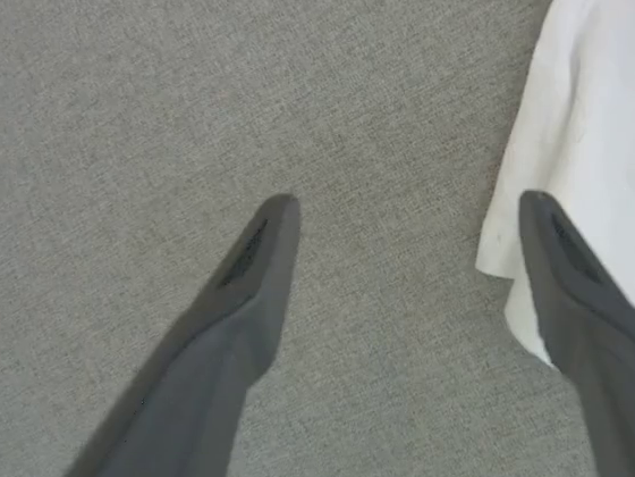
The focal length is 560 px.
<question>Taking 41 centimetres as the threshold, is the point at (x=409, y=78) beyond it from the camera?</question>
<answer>Nope</answer>
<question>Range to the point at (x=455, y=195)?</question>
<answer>17.3 centimetres</answer>
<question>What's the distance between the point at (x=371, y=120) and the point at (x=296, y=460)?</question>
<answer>12.7 centimetres</answer>
